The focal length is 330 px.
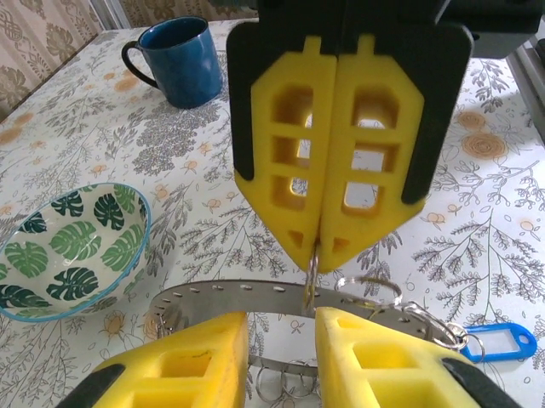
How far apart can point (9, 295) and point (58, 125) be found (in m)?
0.320

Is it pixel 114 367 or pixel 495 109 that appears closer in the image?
pixel 114 367

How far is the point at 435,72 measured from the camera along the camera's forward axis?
67 mm

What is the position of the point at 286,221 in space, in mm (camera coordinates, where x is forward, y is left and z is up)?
(94, -3, -5)

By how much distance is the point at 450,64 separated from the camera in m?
0.066

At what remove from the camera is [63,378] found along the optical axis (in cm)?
24.0

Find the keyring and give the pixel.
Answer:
(312,279)

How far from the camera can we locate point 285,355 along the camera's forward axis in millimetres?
228

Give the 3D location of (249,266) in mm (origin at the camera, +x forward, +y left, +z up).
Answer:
(277, 21, -52)

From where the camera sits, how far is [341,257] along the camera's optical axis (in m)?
0.095

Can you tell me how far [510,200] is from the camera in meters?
0.279

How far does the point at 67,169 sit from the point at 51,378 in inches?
9.83

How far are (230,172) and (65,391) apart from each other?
229mm

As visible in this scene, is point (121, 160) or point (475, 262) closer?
point (475, 262)

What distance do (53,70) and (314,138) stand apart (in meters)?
0.703

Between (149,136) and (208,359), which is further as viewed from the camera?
(149,136)

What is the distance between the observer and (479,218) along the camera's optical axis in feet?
0.895

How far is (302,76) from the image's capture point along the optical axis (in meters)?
0.074
